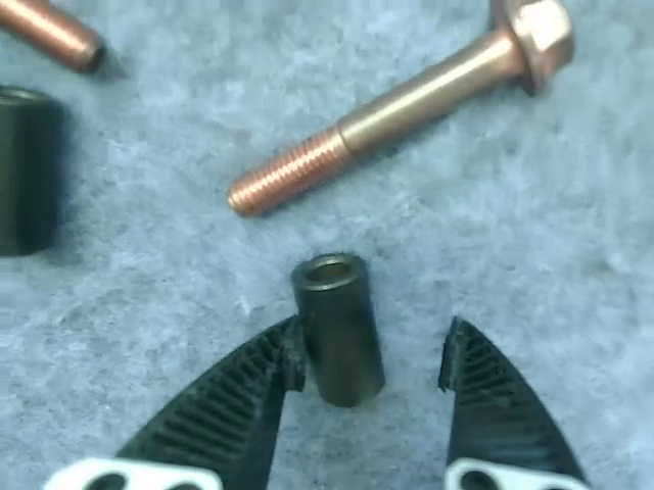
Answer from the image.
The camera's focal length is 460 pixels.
The copper bolt at pixel (409, 102) from the black sleeve at pixel (337, 329), distance? Roughly is fine. Reply in plain English. -> Somewhere around 2 in.
Work out how far the copper bolt at pixel (409, 102) is from the camera's viewpoint. Roughly is fine. Reply in plain English. -> It's roughly 4 in from the lens.
Measured side to side, is the black sleeve at pixel (337, 329) larger than 2 in? Yes or no? -> no
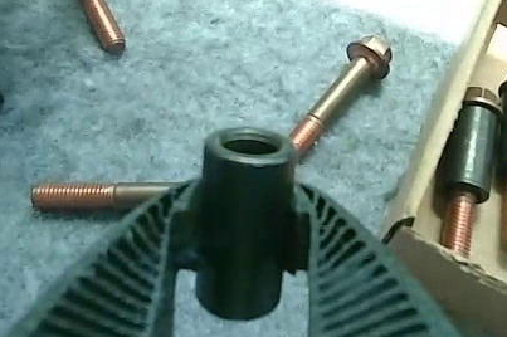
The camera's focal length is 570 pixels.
Work out how far the black sleeve at pixel (245, 232) is from the camera's viewpoint. Roughly is fine. Reply in plain English. -> It's roughly 4 in from the lens.
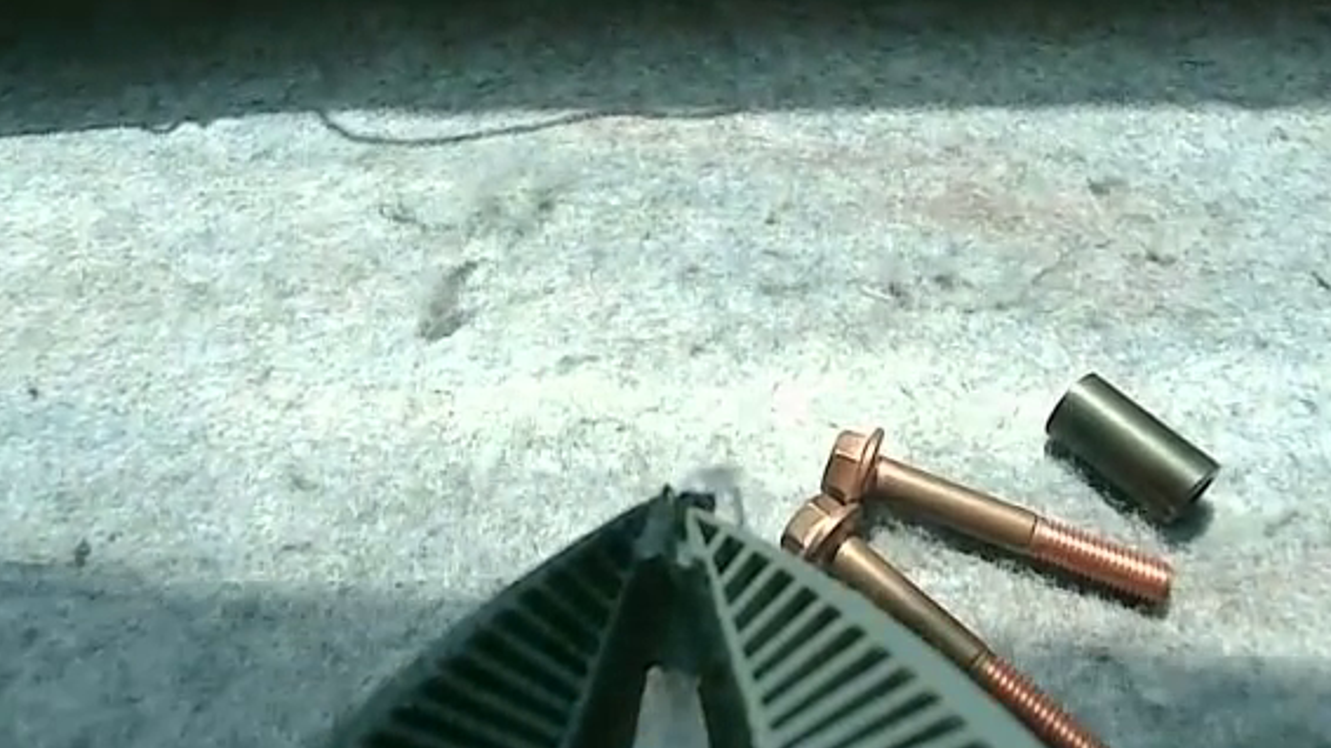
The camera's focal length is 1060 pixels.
Work out how far the empty sleeve at pixel (1136, 448) is from the camera's viewpoint. Roughly is fine. Reply in plain English. -> It's roughly 9 in from the lens.
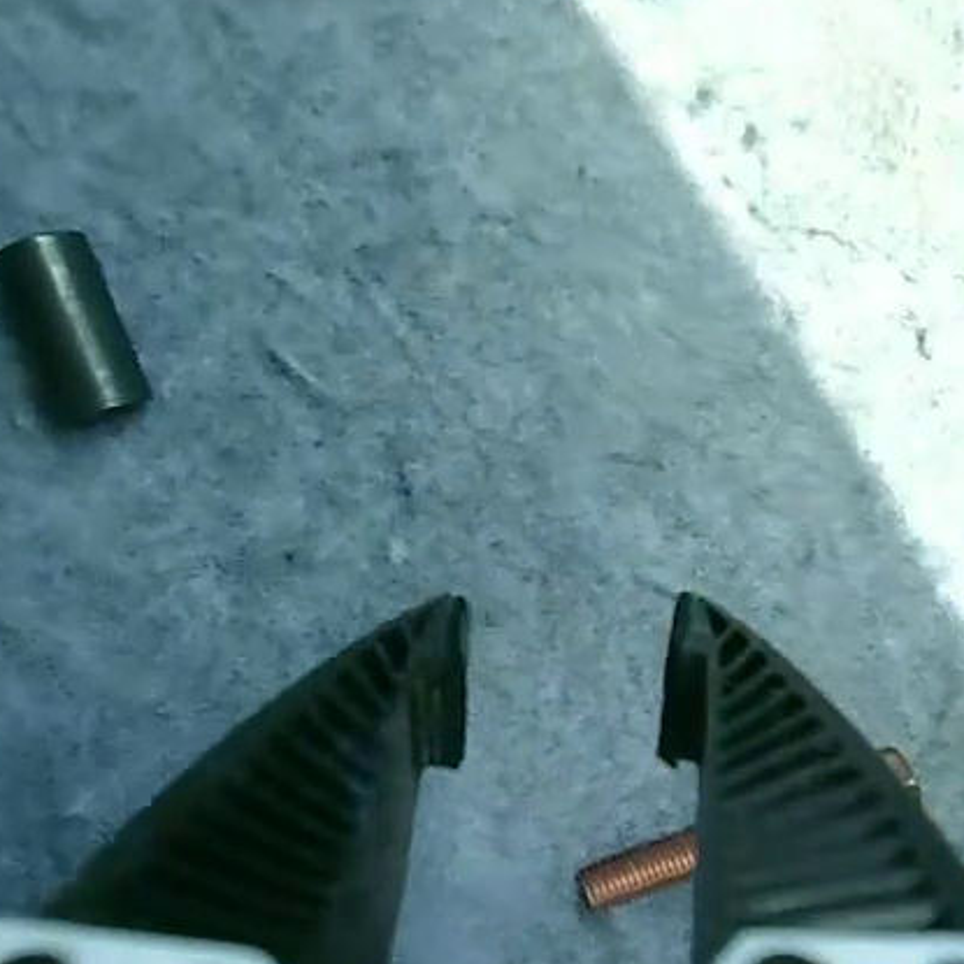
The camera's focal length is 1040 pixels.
Work out how far the copper bolt at pixel (644, 874) is from the camera's viewpoint. Roughly is fine. Reply in plain English. -> It's roughly 9 in from the lens.
